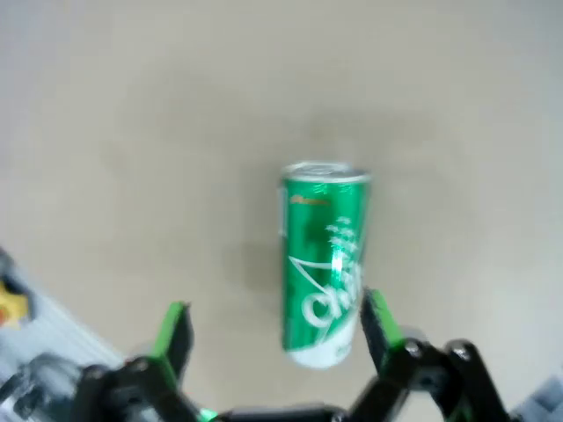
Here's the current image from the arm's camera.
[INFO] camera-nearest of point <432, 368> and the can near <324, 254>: point <432, 368>
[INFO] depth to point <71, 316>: 27 cm
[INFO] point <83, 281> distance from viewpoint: 25 cm
